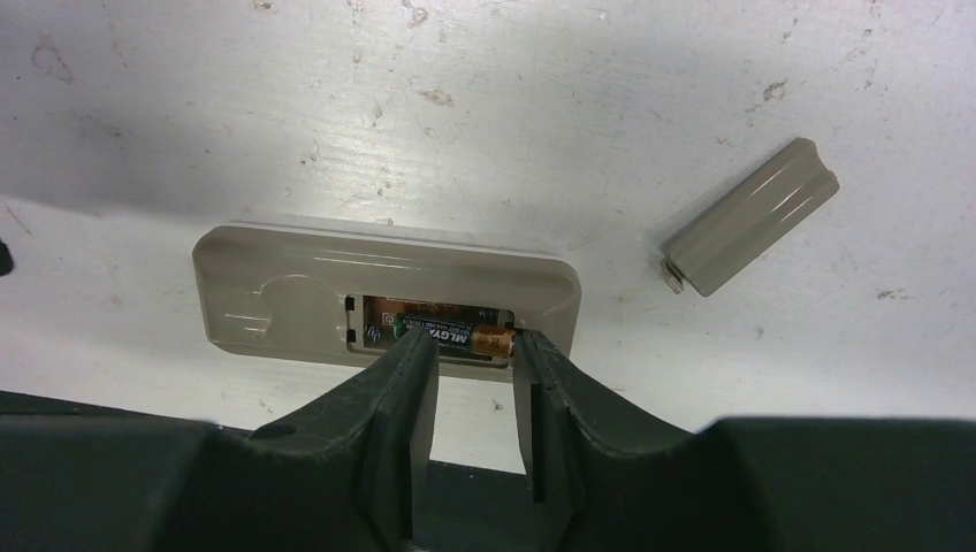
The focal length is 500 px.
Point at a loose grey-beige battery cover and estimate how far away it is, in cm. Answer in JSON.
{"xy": [749, 215], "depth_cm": 16.2}
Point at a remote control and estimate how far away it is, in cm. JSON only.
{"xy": [275, 293], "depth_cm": 16.5}
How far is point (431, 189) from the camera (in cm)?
16.9
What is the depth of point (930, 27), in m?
0.141
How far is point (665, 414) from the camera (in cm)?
20.9
